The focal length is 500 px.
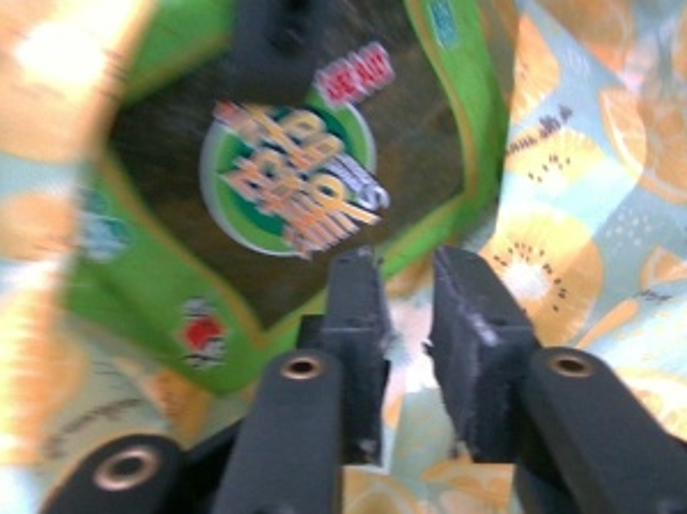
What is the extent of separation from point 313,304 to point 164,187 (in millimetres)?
65

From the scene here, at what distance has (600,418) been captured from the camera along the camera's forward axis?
0.187 feet

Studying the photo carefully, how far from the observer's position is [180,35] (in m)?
0.133

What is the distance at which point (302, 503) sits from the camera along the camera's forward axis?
0.047 m

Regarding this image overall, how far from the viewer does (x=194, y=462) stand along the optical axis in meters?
0.062

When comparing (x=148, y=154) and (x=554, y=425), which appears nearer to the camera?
(x=554, y=425)

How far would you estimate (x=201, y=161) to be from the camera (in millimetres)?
151

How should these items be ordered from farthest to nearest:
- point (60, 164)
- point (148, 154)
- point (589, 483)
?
point (148, 154)
point (60, 164)
point (589, 483)

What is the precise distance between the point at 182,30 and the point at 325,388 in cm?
11.0

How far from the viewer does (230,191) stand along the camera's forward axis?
0.157 metres

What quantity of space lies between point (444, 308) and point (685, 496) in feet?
0.170

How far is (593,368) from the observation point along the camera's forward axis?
68 millimetres

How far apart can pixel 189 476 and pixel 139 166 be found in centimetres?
10.9

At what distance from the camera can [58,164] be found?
9.4 cm

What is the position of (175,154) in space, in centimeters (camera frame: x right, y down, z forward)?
(-4.9, -3.0, 14.8)

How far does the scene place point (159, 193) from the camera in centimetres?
15.1

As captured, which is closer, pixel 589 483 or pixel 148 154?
pixel 589 483

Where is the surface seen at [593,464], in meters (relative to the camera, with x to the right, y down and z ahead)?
(0.026, 0.021, 0.050)

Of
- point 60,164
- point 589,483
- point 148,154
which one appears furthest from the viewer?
point 148,154

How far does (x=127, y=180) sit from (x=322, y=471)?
121mm

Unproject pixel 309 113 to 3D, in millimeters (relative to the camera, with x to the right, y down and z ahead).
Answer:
(-11, -45, 158)

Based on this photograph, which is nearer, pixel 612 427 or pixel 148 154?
pixel 612 427
